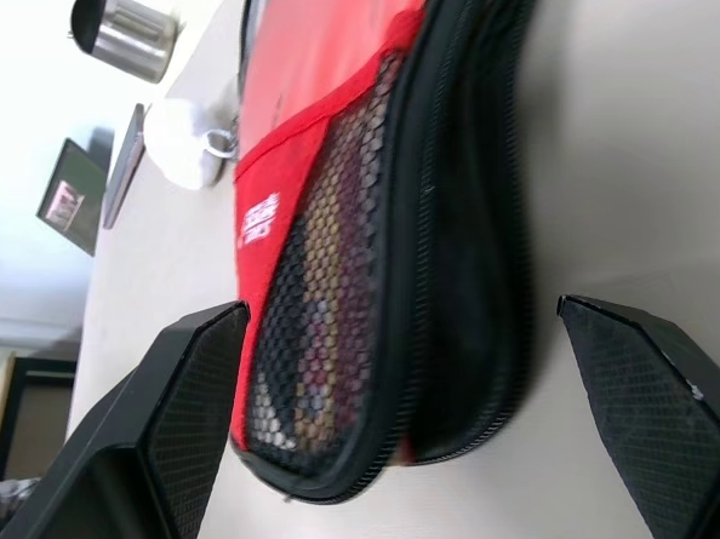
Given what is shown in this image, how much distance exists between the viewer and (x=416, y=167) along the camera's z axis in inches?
4.24

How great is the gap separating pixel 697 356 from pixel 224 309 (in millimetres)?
80

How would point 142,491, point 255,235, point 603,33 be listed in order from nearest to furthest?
point 142,491 < point 603,33 < point 255,235

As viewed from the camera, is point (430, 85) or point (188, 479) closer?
point (188, 479)

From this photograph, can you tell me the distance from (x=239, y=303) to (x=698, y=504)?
0.08m

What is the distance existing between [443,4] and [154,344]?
0.10 metres

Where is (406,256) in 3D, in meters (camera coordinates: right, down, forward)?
(0.010, -0.003, 0.104)

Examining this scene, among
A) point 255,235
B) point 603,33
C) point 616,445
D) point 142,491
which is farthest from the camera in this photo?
point 255,235

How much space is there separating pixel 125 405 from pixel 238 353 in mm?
33

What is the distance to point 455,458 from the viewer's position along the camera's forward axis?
127 millimetres

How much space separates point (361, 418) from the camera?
0.10 metres

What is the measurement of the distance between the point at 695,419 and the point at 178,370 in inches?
2.81

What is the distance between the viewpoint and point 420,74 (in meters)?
0.11

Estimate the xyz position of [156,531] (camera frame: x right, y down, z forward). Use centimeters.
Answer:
(-2.8, 3.6, 6.3)

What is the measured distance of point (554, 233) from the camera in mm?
120

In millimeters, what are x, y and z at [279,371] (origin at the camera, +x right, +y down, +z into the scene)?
(-23, 30, 138)

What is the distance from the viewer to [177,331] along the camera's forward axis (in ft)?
0.26

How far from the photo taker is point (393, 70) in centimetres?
11.6

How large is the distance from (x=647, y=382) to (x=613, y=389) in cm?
1.1

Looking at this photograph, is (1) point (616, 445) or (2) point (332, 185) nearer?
(1) point (616, 445)

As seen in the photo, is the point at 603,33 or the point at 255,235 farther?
the point at 255,235

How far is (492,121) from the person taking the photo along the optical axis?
0.13 metres

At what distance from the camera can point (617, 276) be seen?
10.7cm
